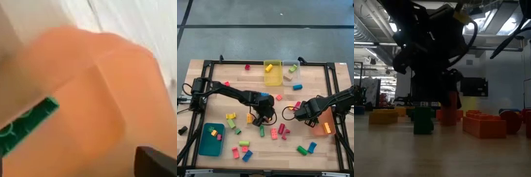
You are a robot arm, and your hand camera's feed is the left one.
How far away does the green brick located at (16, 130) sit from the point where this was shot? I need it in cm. 16.2 cm.
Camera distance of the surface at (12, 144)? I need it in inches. I'd say 6.4 in.
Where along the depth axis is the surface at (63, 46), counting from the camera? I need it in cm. Roughly 15.8 cm.
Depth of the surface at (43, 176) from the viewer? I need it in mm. About 227 mm.
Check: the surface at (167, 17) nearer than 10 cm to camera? Nope.
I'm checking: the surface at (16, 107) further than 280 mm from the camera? Nope.
